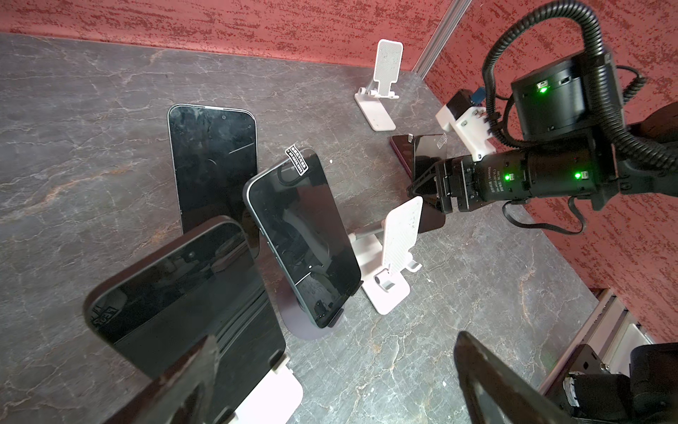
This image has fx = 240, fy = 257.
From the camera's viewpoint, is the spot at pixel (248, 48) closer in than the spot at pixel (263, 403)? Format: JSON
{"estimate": false}

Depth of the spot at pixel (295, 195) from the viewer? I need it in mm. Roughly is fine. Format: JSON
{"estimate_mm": 189}

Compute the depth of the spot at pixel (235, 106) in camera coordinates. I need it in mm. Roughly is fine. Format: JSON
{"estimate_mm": 417}

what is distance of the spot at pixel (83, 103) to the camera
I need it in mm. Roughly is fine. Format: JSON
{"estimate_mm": 323}

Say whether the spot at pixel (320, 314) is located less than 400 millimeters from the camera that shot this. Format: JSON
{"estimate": true}

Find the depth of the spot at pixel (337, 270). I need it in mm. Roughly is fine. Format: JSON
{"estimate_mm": 231}

